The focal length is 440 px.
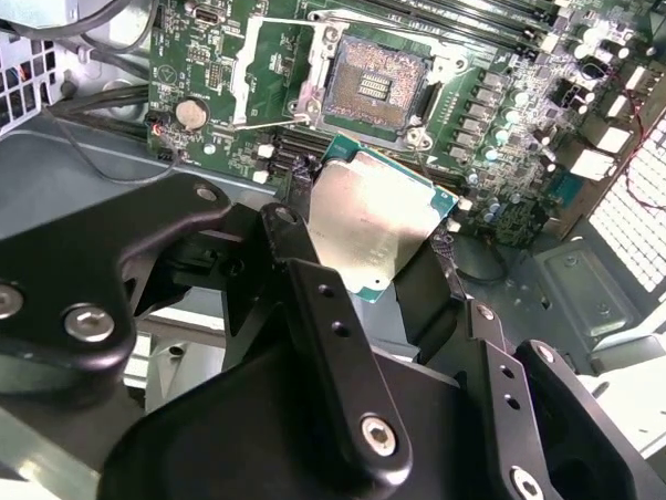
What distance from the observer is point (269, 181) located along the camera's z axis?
0.319 metres

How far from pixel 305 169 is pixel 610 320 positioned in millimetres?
198

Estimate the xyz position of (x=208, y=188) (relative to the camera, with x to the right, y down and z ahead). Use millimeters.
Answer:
(-31, -15, 108)

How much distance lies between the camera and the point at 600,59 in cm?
26.9

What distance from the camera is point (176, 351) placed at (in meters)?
0.431

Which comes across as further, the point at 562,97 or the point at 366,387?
the point at 562,97

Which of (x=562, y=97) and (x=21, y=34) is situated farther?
(x=562, y=97)

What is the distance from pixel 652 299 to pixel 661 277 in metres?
0.013

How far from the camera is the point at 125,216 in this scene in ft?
0.279

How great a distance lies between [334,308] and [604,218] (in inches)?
10.52

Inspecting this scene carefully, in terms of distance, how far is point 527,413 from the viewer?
8.5cm

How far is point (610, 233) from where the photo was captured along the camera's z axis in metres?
0.275

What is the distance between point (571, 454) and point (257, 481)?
7.4cm

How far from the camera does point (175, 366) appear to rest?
0.422 m

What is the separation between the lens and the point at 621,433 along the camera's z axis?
9.4 cm

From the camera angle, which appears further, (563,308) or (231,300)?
(563,308)

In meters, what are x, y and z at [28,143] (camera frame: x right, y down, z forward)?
(-0.205, -0.072, 0.290)

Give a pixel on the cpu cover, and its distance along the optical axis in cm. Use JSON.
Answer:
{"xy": [272, 72], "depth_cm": 28.0}
